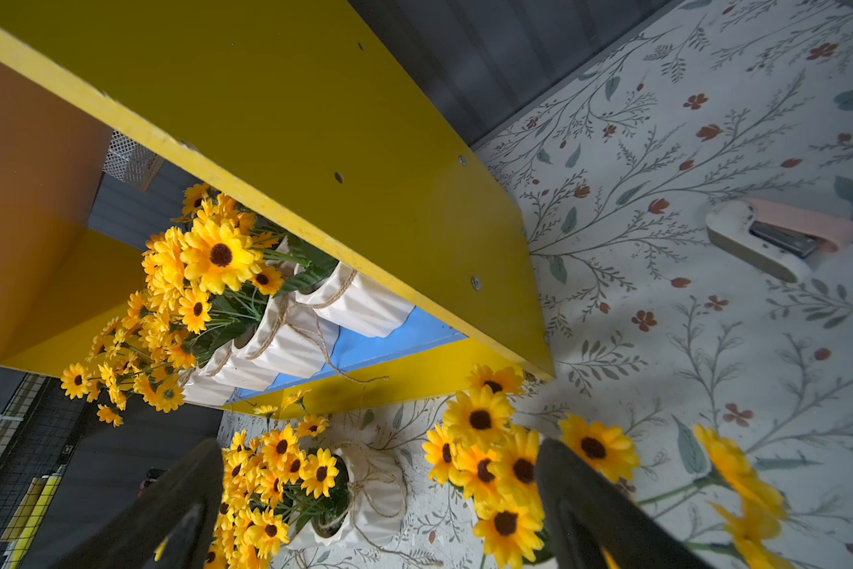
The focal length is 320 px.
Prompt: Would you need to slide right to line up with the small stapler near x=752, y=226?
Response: yes

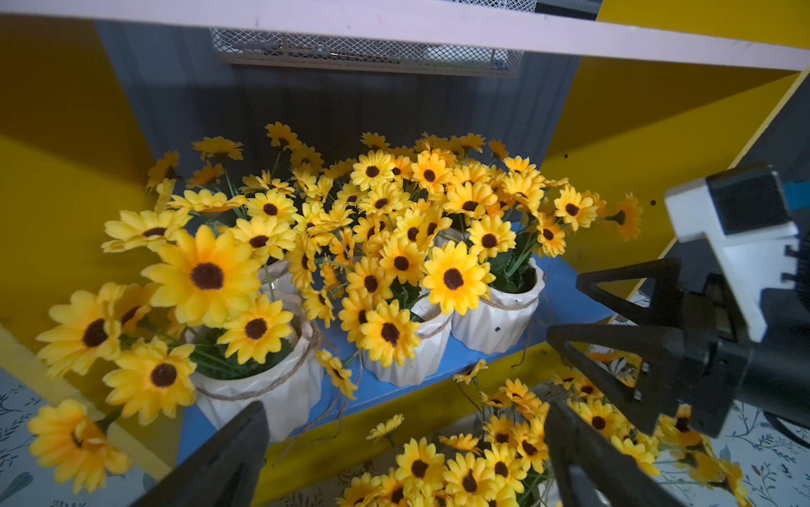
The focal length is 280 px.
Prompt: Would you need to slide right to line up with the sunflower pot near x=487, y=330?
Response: yes

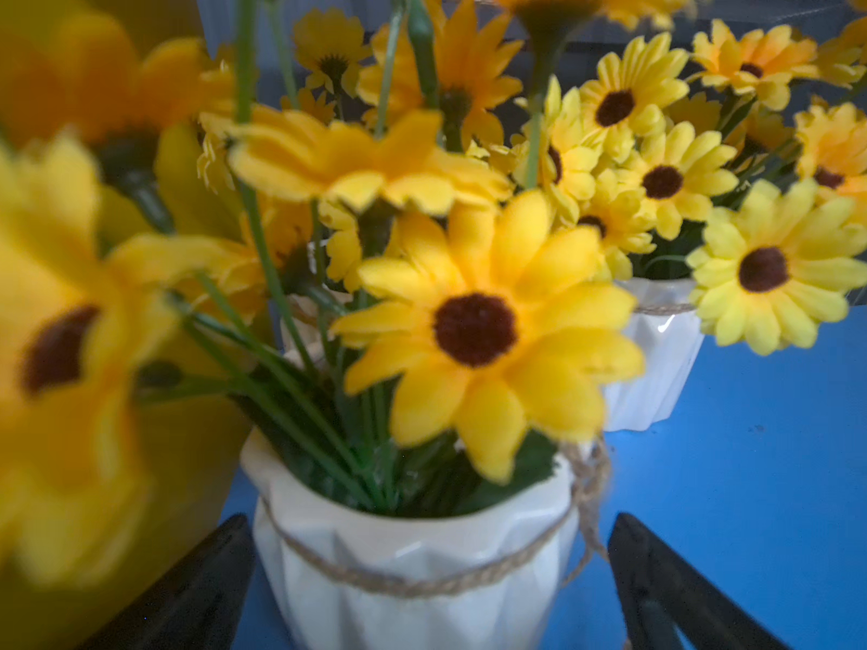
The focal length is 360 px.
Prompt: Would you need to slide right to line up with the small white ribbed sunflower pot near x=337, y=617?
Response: no

